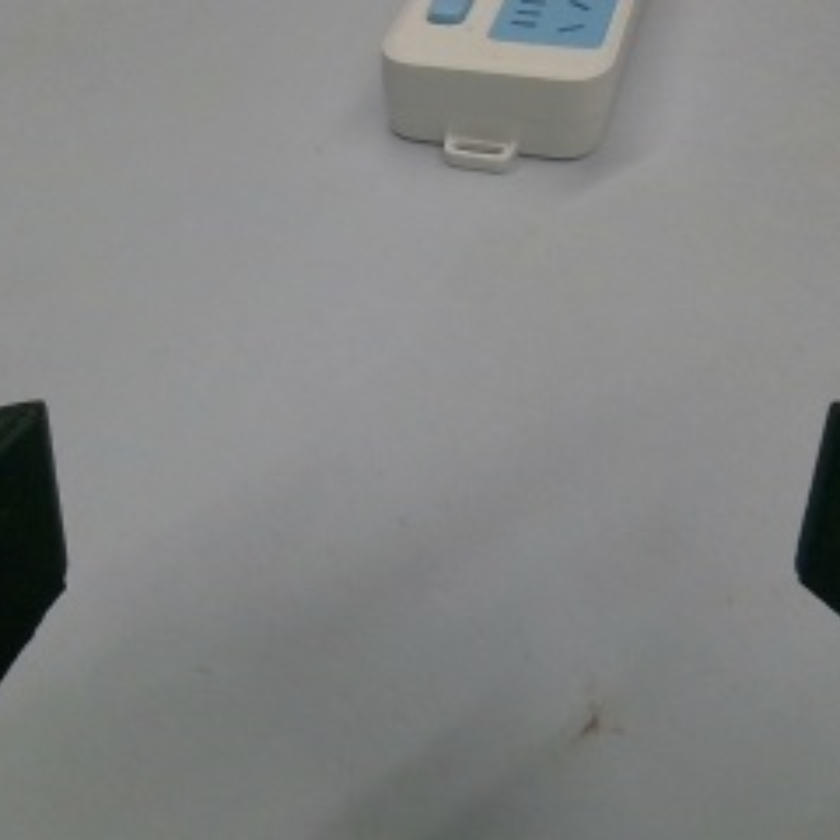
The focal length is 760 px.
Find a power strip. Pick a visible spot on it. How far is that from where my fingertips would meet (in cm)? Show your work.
Where the fingertips would meet: at (442, 434), depth: about 11.2 cm
Power strip: at (502, 64), depth: about 22.1 cm
Ahead = object depth - fingertip depth = 22.1 - 11.2 = 10.9 cm
Right of the fingertips: about 2.7 cm
Down from the fingertips: about -10.6 cm
Straight-line distance = sqrt(ahead^2 + right^2 + down^2) = sqrt(10.9^2 + 2.7^2 + (-10.6)^2) = 15.4 cm
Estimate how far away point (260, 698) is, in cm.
15.3
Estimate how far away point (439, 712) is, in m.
0.148
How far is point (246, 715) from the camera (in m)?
0.151
